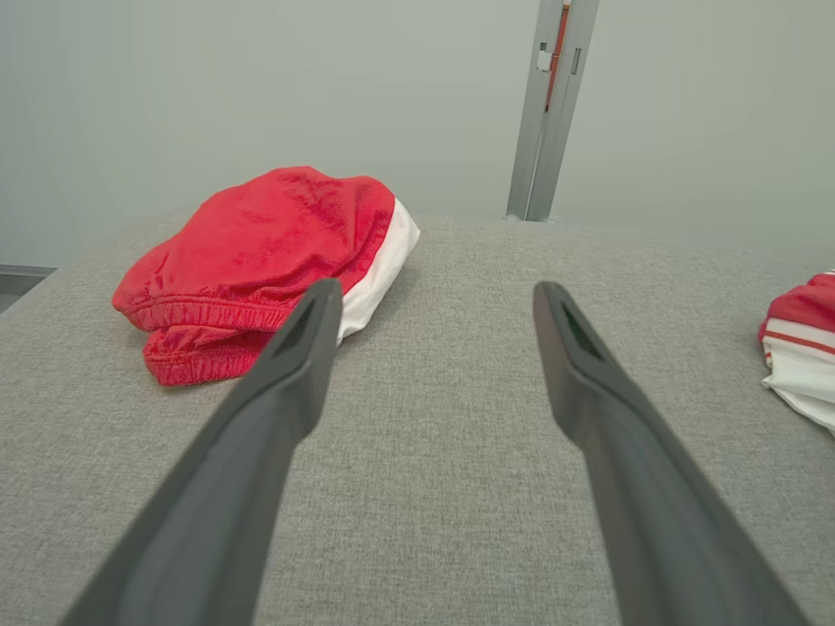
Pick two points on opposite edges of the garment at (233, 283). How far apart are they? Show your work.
Physical size ≈ 17.6 cm
Opposite edges: (133, 324), (407, 214)
Size in pixels = sqrt((407 - 133)^2 + (324 - 214)^2) = 295 px
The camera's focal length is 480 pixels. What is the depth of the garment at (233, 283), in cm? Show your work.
Distance = focal length * physical size / size in pixels = 480 * 17.6 / 295 = 28.6 cm
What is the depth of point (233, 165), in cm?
75.9
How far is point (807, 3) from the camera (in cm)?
61.6
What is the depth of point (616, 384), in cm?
7.7
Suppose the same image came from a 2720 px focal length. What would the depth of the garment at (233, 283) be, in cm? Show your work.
Distance = focal length * physical size / size in pixels = 2720 * 17.6 / 295 = 162.3 cm
